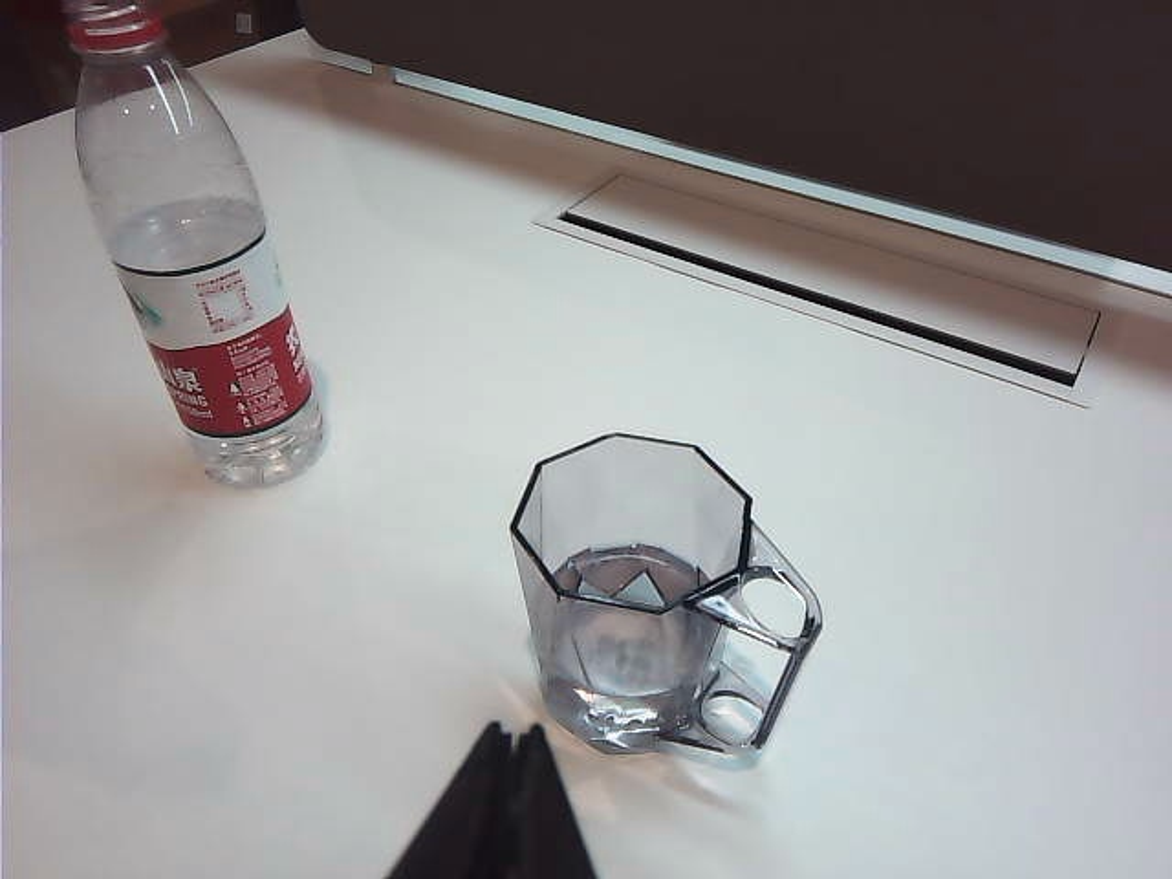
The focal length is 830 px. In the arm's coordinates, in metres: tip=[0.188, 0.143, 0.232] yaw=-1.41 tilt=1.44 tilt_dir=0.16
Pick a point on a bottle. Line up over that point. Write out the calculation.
Bottle: at (193, 257)
Where the gripper would land: below the picture
Offset right in the picture: about -0.156 m
Offset up in the picture: about 0.250 m
Picture right, in the arm's axes = (cos(yaw), sin(yaw)) = (cos(-1.41), sin(-1.41)) = (0.160, -0.987)
Picture up, in the arm's axes = (-sin(yaw), cos(yaw)) = (0.987, 0.160)
Move = offset right * picture right + offset up * picture up = -0.156 * (0.160, -0.987) + 0.250 * (0.987, 0.160) = (0.222, 0.194) m
New position = tip + move = (0.188, 0.143) + (0.222, 0.194) = (0.410, 0.337) m
Distance to move = sqrt(0.222^2 + 0.194^2) = 0.295 m
Lined up to begin with (within 0.02 m)? 0.295 >= 0.02, so no
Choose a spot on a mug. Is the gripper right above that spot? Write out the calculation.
Mug: at (641, 586)
Where the gripper would land: below the picture
Offset right in the picture: about 0.029 m
Offset up in the picture: about 0.164 m
Picture right, in the arm's axes = (cos(yaw), sin(yaw)) = (cos(-1.41), sin(-1.41)) = (0.160, -0.987)
Picture up, in the arm's axes = (-sin(yaw), cos(yaw)) = (0.987, 0.160)
Move = offset right * picture right + offset up * picture up = 0.029 * (0.160, -0.987) + 0.164 * (0.987, 0.160) = (0.167, -0.002) m
New position = tip + move = (0.188, 0.143) + (0.167, -0.002) = (0.355, 0.141) m
Distance to move = sqrt(0.167^2 + (-0.002)^2) = 0.167 m
Lined up (within 0.02 m)? 0.167 >= 0.02, so no
